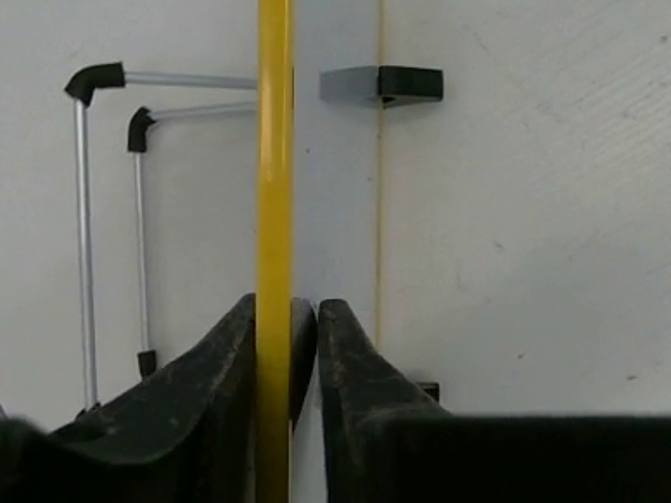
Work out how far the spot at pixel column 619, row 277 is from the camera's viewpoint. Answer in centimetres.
approx. 30.1 centimetres
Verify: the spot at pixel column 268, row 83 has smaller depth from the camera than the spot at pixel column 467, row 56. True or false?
true
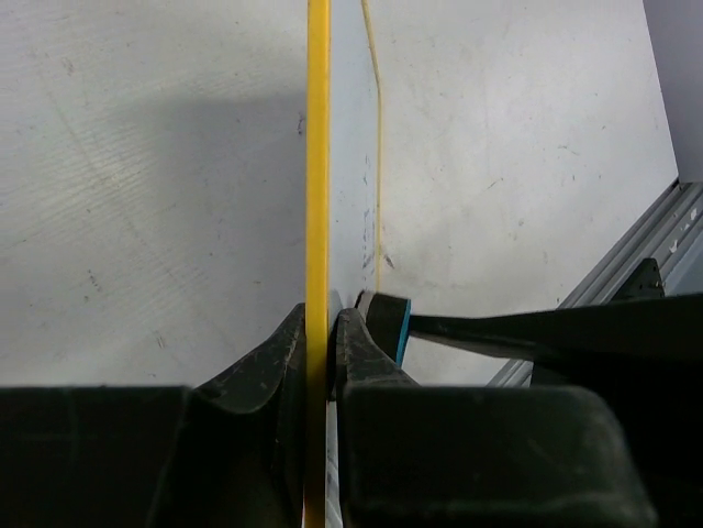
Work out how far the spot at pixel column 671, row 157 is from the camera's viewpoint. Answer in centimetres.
approx. 56.9 centimetres
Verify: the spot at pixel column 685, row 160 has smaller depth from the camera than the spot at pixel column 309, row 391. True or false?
false
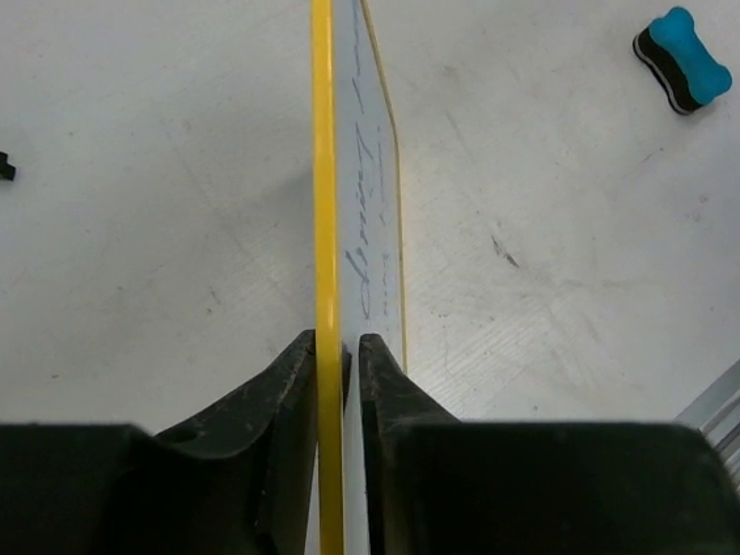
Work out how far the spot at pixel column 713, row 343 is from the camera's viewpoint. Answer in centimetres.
approx. 37.1 centimetres
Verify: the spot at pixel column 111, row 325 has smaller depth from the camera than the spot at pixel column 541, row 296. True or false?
true
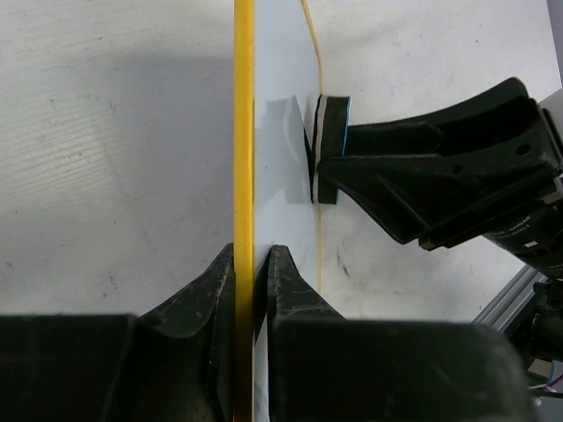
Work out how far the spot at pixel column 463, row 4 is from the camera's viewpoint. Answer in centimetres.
approx. 42.4 centimetres
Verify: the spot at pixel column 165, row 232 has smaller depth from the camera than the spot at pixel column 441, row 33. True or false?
true
